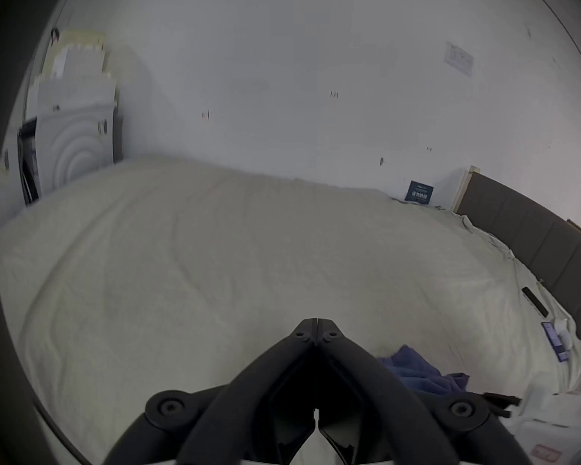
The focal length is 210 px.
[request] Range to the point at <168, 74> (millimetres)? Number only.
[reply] 839
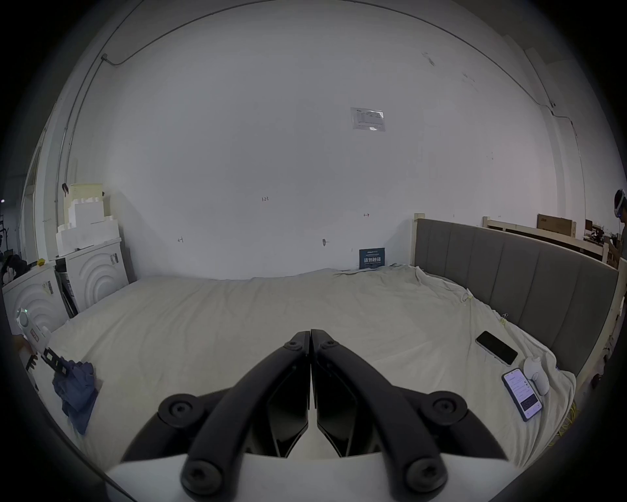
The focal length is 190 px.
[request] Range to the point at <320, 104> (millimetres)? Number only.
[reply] 924
